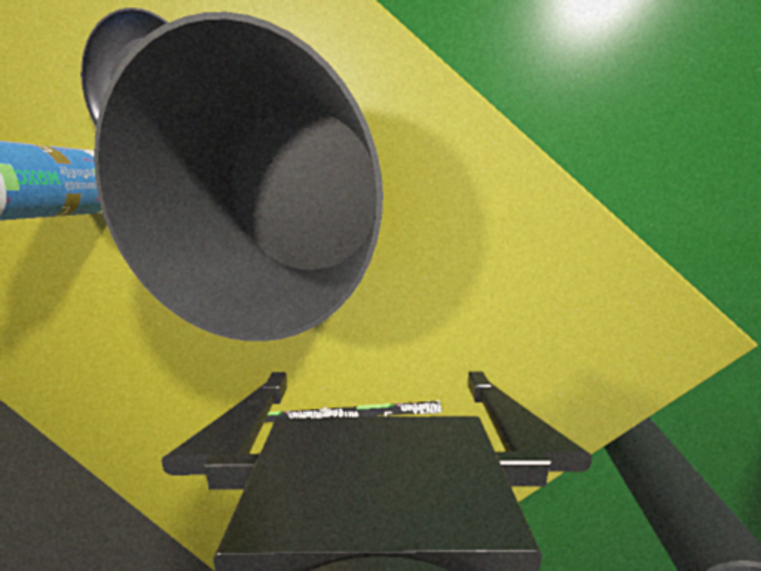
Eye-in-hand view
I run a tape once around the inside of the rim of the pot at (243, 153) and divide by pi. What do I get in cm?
20

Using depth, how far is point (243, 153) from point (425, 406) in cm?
33

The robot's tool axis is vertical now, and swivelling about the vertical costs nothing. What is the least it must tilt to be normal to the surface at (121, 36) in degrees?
28

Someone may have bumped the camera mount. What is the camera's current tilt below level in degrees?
71

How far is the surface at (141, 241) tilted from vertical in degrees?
10

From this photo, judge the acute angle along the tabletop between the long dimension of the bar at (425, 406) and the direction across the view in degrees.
12

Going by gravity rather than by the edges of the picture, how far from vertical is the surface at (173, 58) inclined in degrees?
10

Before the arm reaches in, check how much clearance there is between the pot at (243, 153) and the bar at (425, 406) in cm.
16

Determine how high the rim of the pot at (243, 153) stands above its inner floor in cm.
12

